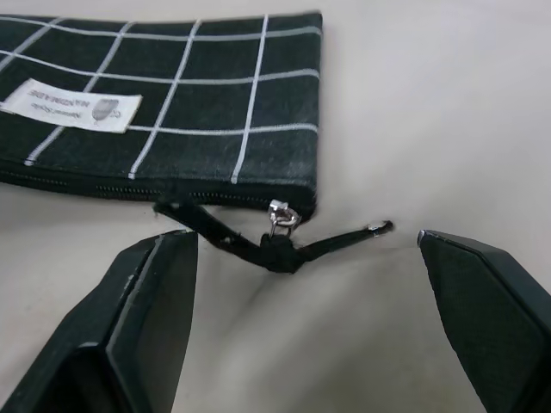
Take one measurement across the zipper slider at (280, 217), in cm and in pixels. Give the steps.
Actual size ≈ 1.1 cm
Edge pixels: (269, 217), (300, 218)
Size in pixels = √((300 - 269)² + (218 - 217)²) = 31 px
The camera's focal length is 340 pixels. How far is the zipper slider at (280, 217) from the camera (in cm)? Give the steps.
Depth = focal length · actual size / size in pixels = 340 · 1.1 / 31 = 12.1 cm
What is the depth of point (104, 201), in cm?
14.1
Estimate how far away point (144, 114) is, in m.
0.148
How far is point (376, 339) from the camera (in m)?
0.104
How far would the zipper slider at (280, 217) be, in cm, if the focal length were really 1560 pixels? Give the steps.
Depth = focal length · actual size / size in pixels = 1560 · 1.1 / 31 = 55.4 cm
